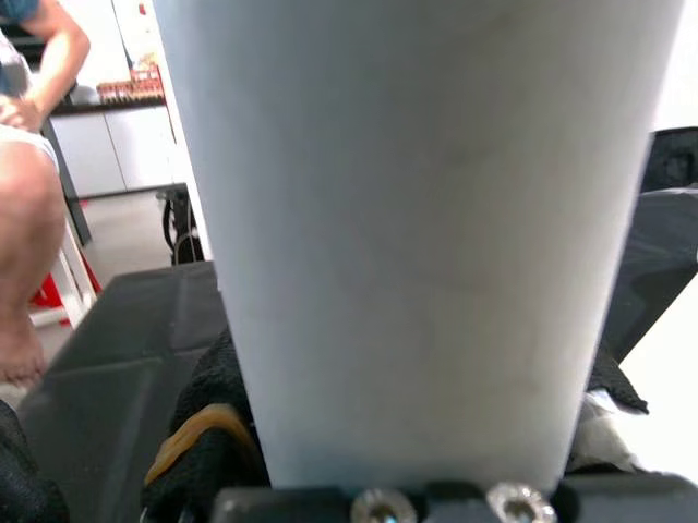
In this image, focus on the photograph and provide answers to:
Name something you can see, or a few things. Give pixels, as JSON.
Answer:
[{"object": "person", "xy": [27, 163]}]

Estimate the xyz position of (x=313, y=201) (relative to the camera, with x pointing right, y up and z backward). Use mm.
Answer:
(-4, 6, -49)

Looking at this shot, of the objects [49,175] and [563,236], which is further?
[49,175]

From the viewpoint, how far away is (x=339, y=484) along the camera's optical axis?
0.214 feet

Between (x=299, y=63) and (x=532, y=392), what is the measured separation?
0.052 metres

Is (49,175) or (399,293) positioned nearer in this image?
(399,293)

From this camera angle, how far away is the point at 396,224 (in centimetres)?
4.8

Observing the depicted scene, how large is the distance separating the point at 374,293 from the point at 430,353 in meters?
0.011

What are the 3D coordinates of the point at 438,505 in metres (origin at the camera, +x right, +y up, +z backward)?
(0.013, -0.035, -0.063)

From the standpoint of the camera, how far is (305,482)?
0.218ft

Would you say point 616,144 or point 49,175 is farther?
point 49,175

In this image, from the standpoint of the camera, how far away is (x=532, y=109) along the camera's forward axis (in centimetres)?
4.5

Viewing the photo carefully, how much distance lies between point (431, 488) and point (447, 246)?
0.128 ft

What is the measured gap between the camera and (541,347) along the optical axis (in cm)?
5.8

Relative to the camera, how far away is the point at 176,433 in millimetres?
65

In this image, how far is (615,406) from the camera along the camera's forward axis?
6.7cm

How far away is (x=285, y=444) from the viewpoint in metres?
0.065

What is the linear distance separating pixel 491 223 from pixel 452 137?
0.011 metres
